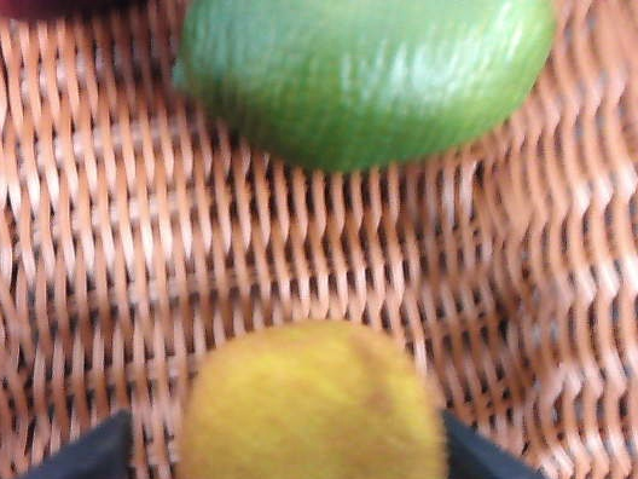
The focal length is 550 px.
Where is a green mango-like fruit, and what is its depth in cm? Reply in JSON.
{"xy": [367, 74], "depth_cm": 10.7}
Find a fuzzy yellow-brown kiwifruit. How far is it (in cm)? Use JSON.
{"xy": [308, 448], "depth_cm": 9.4}
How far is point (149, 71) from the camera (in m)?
0.152
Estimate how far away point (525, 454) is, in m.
0.147
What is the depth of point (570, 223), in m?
0.130
